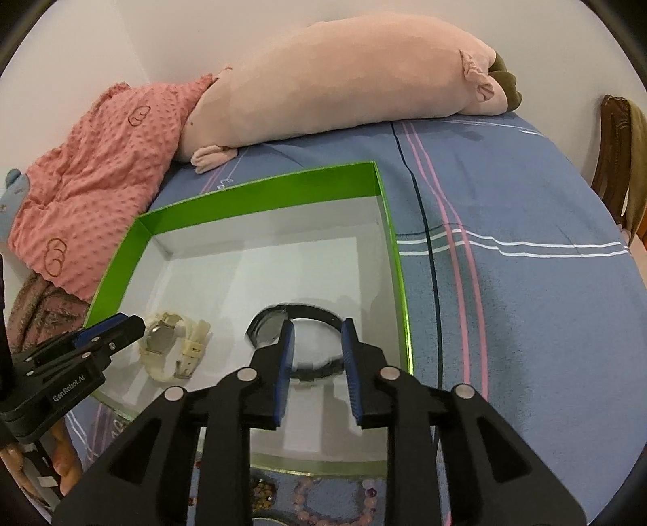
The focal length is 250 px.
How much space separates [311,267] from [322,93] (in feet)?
0.91

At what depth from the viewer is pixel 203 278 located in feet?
0.83

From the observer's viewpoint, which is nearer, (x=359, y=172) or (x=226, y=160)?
(x=359, y=172)

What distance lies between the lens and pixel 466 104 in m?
0.32

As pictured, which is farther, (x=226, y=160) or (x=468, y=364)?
(x=226, y=160)

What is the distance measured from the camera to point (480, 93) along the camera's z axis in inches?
10.31

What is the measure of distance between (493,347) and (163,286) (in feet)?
1.13

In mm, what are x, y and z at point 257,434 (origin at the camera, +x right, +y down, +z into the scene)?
(-46, 125, 148)

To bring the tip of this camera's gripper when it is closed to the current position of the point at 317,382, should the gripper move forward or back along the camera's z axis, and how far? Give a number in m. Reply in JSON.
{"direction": "forward", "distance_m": 0.036}

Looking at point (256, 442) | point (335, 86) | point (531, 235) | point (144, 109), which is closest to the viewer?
point (256, 442)

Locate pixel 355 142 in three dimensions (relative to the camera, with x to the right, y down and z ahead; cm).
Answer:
(5.6, -19.1, 35.4)

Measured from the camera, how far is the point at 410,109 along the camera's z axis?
33.0 cm

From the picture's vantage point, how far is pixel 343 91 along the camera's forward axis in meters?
0.31

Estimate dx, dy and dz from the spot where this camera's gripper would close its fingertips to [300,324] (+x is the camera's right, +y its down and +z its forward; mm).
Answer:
(-17, 12, 67)

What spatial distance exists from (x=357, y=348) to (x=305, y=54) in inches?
16.59

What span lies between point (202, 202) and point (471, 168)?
0.33 metres

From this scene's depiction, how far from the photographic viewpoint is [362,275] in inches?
8.29

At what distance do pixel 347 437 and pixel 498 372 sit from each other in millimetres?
117

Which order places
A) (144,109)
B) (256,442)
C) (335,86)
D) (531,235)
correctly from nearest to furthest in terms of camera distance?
(256,442) < (531,235) < (335,86) < (144,109)

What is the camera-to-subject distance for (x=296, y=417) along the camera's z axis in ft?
0.50

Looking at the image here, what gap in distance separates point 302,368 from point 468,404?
13.3cm

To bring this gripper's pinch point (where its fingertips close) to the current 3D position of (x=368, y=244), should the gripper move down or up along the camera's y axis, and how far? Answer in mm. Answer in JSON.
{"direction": "up", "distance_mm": 55}

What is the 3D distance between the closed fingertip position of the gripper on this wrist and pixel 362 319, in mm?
66

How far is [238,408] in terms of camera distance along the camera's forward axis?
0.06 metres

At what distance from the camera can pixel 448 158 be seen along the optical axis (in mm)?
289

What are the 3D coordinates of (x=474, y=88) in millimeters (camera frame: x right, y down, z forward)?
(249, -282, 265)

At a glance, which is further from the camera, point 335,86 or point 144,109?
point 144,109
